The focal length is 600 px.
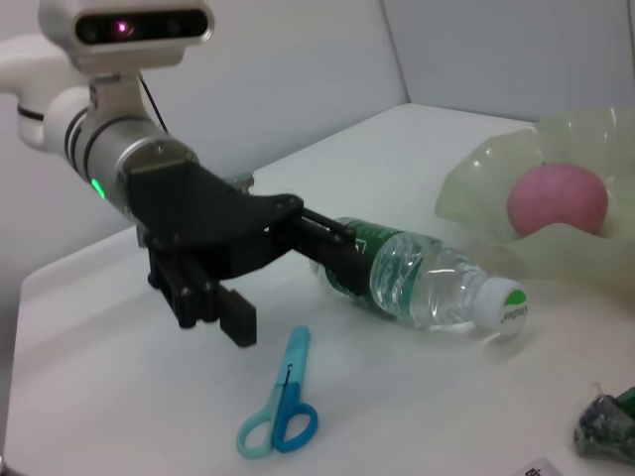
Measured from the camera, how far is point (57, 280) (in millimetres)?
720

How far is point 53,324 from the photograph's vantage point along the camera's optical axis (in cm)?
61.1

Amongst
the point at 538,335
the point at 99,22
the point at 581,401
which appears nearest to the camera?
the point at 99,22

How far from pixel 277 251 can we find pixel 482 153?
25.7 centimetres

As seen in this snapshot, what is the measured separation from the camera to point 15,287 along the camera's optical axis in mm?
789

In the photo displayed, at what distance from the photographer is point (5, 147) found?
0.74m

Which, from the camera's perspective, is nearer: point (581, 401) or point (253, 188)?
point (581, 401)

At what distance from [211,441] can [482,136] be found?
0.47 m

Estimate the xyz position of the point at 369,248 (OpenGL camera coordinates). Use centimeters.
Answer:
(3.2, -0.7, -42.1)

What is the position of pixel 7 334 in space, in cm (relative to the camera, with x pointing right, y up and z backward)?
(-41.6, -12.6, -79.6)

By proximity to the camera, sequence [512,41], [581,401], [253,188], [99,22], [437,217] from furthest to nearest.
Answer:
[253,188] → [512,41] → [437,217] → [581,401] → [99,22]

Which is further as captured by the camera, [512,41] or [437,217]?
[512,41]

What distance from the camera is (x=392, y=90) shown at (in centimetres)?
90.9

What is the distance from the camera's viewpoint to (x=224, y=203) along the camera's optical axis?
0.32 metres

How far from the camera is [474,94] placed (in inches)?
30.03

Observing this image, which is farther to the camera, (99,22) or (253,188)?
(253,188)

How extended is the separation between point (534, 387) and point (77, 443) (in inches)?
12.10

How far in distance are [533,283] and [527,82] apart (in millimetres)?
328

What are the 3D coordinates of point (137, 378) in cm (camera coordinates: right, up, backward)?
(-14.6, -10.9, -47.4)

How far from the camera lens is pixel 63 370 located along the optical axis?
1.716 feet

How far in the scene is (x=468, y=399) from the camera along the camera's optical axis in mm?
345

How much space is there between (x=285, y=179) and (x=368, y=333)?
1.277 feet

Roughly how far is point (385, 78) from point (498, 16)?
0.850 ft
